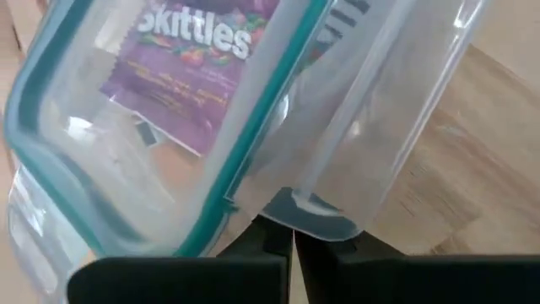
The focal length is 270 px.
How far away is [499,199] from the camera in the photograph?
0.096 m

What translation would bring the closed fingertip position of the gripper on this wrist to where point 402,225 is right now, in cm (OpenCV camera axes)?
(4.2, 0.9, -0.3)

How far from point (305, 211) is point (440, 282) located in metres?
0.051

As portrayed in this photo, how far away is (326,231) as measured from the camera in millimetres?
69

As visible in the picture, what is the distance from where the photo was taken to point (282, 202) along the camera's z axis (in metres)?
0.090

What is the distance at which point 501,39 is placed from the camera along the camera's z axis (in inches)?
4.23

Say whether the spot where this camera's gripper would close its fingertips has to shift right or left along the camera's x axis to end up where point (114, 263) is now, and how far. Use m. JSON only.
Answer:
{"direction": "left", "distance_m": 0.030}

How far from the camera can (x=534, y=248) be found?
0.090 metres

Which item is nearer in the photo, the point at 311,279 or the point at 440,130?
the point at 311,279

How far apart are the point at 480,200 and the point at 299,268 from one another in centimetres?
7.4

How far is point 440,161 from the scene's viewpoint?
10.6 centimetres

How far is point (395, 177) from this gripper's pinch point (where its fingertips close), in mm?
43

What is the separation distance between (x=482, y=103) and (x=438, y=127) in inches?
0.69

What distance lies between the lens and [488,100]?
0.342ft

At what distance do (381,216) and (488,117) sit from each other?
55 millimetres

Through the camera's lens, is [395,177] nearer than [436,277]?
No

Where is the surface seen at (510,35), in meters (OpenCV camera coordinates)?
(0.095, -0.047, 0.107)

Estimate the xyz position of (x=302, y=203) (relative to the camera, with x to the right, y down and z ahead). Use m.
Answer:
(0.012, 0.017, 0.091)

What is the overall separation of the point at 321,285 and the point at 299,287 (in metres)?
0.051

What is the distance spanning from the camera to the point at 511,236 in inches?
3.64

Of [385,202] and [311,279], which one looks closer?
[311,279]

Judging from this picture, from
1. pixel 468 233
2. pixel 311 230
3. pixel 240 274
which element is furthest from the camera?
pixel 468 233

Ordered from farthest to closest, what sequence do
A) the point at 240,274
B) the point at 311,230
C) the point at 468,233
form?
the point at 468,233 → the point at 311,230 → the point at 240,274

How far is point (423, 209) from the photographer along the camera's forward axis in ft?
0.343

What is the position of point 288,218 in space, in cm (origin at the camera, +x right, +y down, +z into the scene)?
(0.6, 1.9, 7.9)
